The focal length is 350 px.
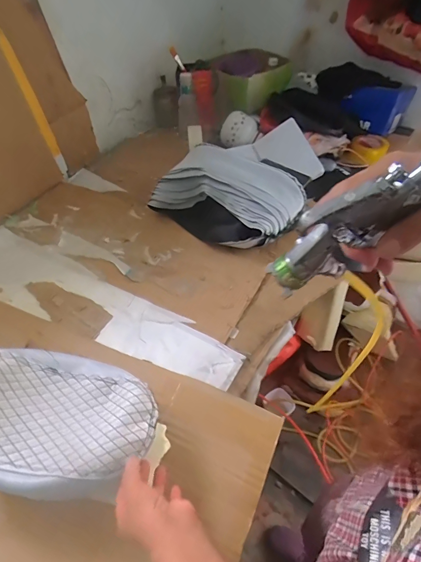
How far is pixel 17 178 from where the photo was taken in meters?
0.943

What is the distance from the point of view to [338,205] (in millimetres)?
227

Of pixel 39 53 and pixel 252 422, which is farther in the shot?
pixel 39 53

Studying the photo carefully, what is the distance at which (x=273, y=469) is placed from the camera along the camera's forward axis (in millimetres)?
1169

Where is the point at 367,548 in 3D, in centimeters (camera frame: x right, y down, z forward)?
(12.8, 21.8, 28.2)

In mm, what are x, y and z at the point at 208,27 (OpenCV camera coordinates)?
(-6, -925, 1267)

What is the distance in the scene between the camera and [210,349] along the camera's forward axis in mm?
664

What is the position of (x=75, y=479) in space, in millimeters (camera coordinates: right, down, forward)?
(-168, 247, 434)

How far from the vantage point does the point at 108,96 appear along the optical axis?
42.97 inches

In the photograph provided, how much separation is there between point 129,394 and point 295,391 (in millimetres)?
930

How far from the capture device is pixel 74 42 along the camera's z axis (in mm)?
961

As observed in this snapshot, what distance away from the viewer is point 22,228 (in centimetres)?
91.7

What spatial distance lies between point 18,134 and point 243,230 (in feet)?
2.101

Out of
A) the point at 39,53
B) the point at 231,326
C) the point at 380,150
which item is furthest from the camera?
the point at 380,150

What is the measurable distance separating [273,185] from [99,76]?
0.688m

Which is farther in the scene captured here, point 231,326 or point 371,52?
point 371,52

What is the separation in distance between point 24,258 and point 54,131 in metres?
0.376

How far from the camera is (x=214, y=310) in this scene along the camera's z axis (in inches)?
28.25

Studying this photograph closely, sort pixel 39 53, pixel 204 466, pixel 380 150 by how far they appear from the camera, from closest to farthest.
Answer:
1. pixel 204 466
2. pixel 39 53
3. pixel 380 150

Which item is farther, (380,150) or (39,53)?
(380,150)

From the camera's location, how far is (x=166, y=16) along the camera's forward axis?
125.5cm

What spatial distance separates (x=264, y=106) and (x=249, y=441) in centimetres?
100.6

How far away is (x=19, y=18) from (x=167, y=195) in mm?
504
